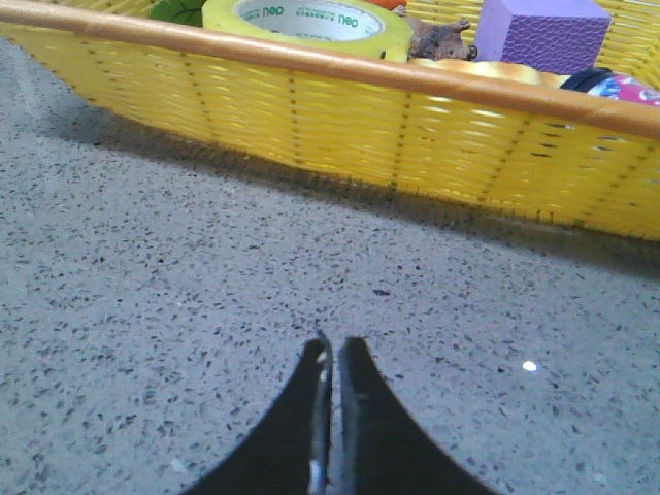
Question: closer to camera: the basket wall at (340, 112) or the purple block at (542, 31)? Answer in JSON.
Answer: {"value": "basket wall"}

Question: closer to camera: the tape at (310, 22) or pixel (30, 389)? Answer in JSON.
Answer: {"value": "pixel (30, 389)"}

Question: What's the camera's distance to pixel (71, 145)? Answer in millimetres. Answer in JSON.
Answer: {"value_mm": 248}

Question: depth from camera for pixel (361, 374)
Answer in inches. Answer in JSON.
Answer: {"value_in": 3.7}

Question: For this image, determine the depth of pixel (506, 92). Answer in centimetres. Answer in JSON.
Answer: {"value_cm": 16.6}

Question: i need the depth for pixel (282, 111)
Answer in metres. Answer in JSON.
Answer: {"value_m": 0.209}

